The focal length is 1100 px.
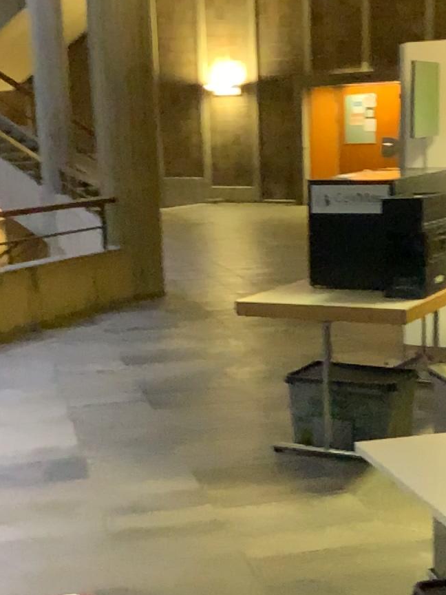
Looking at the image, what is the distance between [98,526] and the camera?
14.0 feet

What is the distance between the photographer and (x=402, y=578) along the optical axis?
12.3 feet

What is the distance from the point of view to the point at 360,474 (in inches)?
184

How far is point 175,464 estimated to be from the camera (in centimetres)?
491

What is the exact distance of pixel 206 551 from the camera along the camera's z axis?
13.0ft
